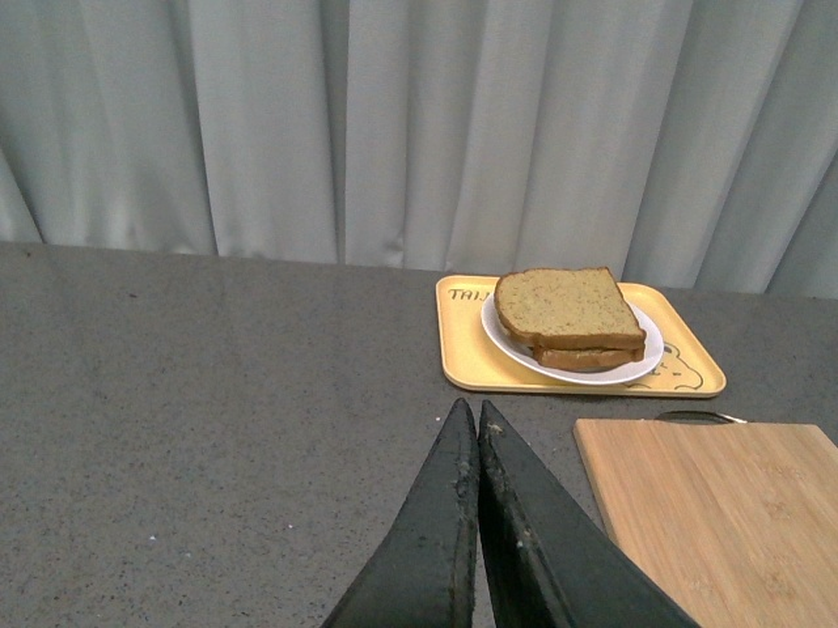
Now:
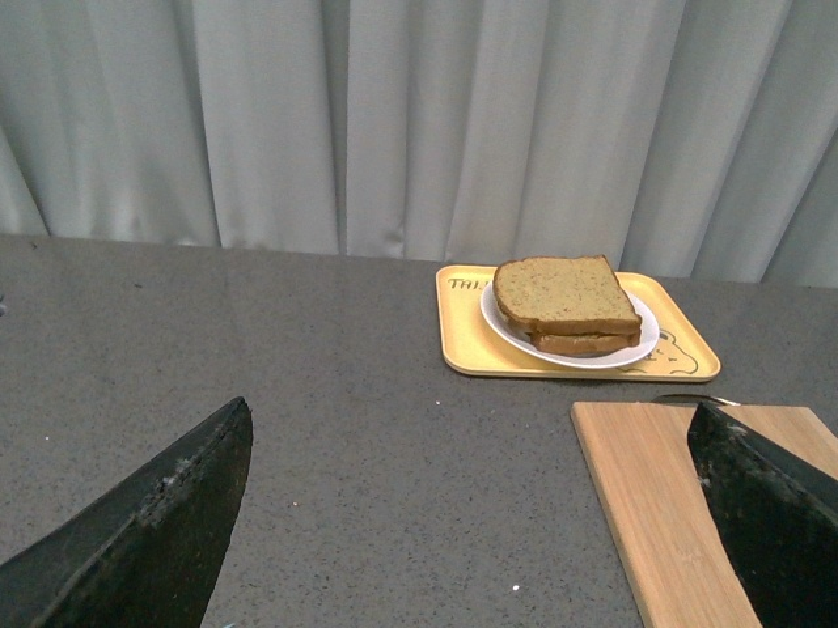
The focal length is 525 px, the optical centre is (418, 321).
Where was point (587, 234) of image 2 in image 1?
[589, 244]
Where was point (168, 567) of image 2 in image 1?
on the gripper
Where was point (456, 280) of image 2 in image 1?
[456, 291]
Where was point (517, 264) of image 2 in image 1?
[519, 276]
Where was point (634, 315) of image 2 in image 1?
[638, 330]
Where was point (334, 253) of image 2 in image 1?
[333, 262]
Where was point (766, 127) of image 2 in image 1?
[772, 137]
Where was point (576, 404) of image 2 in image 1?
[579, 422]
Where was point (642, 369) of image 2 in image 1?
[646, 384]
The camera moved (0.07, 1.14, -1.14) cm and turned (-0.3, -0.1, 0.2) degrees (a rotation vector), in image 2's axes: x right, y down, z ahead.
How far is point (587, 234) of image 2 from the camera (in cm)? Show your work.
Same point in image 1: (589, 244)
Lens distortion: small
Without the rotation = (589, 244) rotated by (0.3, 0.1, -0.2) degrees = (590, 241)
Disparity in y = 241 − 234 = 7 px, too small to triangulate
Depth by eye ≈ 73.9 cm
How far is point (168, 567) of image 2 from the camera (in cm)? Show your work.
Same point in image 1: it moves with the camera, so can't triangulate
Depth by eye ≈ 7.2 cm
